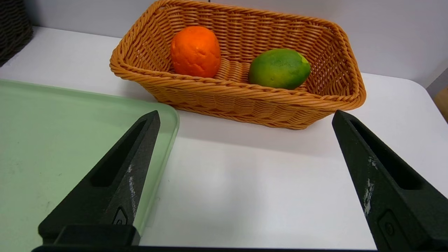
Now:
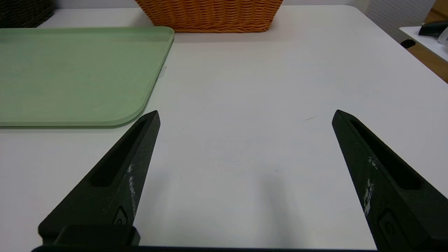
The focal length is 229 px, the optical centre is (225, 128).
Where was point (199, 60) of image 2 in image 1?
[208, 189]
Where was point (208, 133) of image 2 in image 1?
out of view
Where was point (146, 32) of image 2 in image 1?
[144, 107]
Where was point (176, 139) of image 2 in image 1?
out of view
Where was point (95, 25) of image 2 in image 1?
[81, 72]
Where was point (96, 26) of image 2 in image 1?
[82, 75]
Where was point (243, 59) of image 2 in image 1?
[268, 196]
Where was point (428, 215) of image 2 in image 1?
on the gripper
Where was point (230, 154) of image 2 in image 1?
out of view
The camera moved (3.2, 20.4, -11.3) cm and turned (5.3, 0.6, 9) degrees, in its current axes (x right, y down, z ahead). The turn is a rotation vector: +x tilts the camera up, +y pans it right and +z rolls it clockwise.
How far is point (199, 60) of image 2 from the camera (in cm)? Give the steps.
In image 1: (208, 189)
Lens distortion: small
Corrected for the turn = (208, 189) rotated by (-5.3, -0.6, -9) degrees = (217, 214)
Shift in y = 214 - 60 = 154 px
Pixels from centre = 214 - 128 = 86 px
Depth = (focal length * move down - pixels from centre * move ahead) / shift = (229 * 20.4 - 86 * (-11.3)) / 154 = (4671.6 - (-971.8)) / 154 = 5643.4 / 154 = 36.6 cm
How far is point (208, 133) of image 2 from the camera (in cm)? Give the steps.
In image 1: out of view, so can't triangulate
Estimated depth: about 24.8 cm
